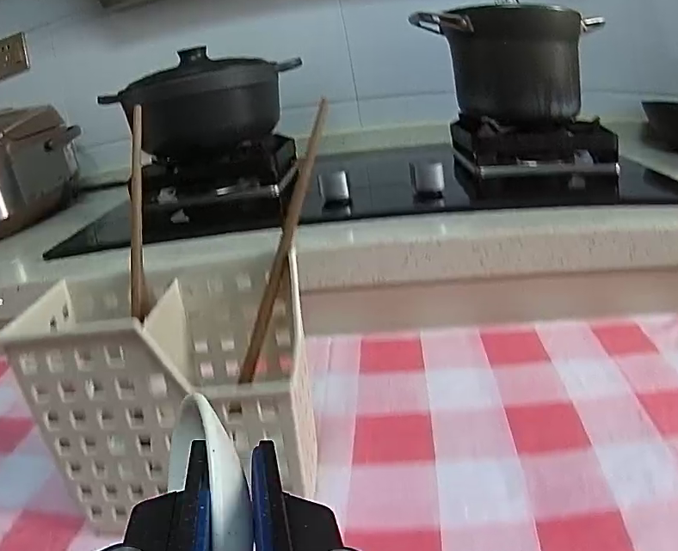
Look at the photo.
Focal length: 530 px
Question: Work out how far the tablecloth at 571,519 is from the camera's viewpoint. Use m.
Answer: 0.267 m

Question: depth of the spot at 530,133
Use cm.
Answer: 65.1 cm

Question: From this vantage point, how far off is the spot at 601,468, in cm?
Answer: 30.1 cm

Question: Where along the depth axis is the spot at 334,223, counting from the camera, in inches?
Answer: 21.0 in

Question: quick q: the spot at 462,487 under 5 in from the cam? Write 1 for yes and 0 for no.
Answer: 0

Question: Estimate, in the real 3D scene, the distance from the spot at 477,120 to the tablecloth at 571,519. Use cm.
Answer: 55.7 cm

